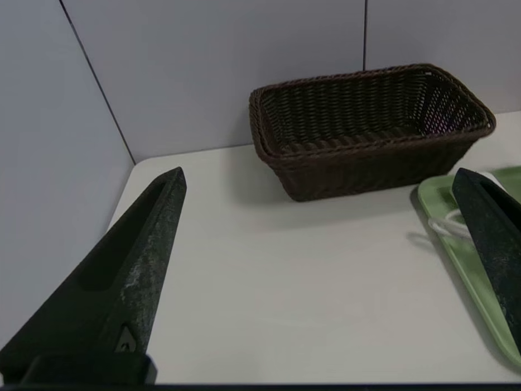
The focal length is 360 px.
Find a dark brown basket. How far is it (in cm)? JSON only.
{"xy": [361, 132], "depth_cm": 59.0}
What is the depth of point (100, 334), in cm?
6.4
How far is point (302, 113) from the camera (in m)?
0.567
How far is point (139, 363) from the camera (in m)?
0.060
